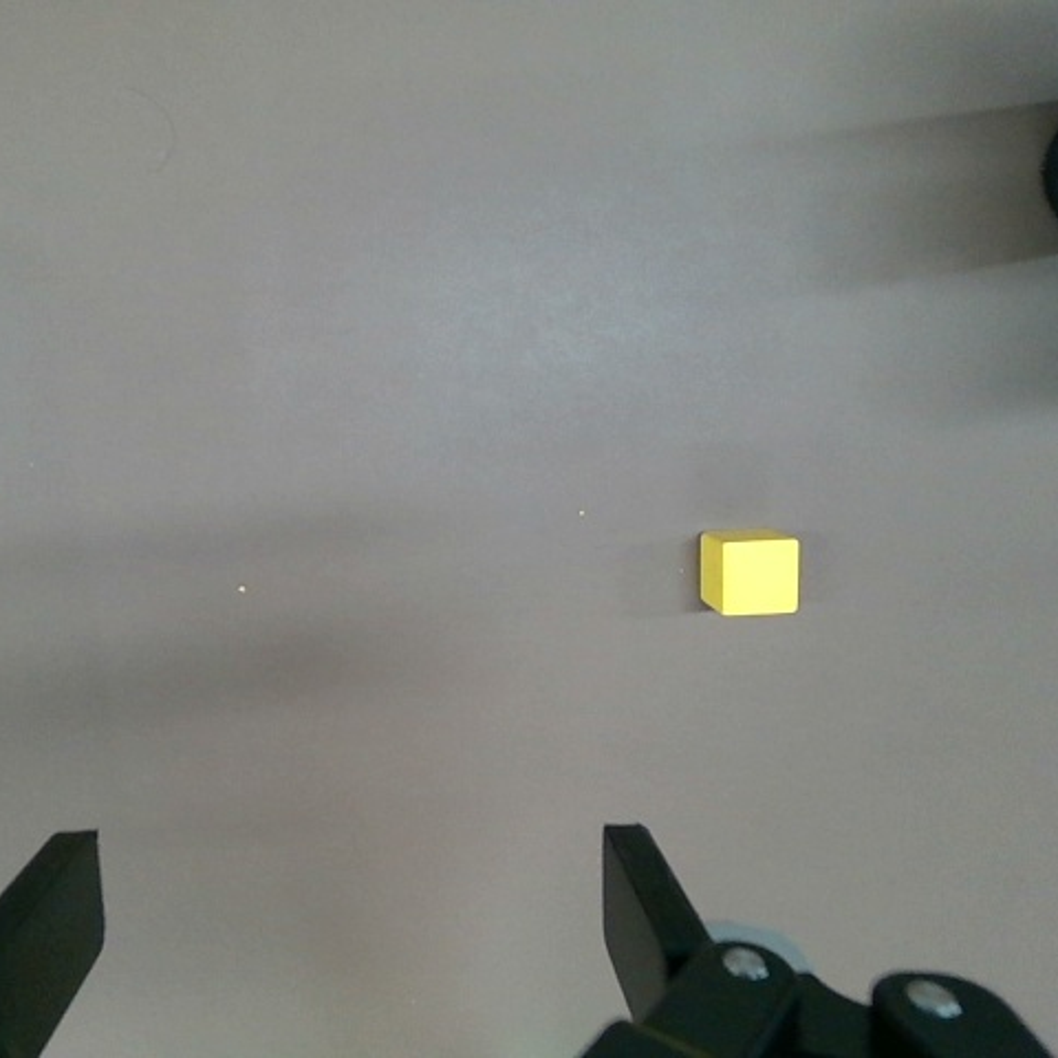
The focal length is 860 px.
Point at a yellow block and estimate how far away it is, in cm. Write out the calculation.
Pixel: (748, 563)
Opposite edges: (702, 571), (799, 571)
Apparent span = 799 − 702 = 97 px
Actual span ≈ 6.1 cm
Distance = focal length × actual span ÷ apparent span = 860 × 6.1 ÷ 97 = 54.1 cm
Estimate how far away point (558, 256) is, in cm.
57.5
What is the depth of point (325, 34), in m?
0.555
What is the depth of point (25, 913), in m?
0.121
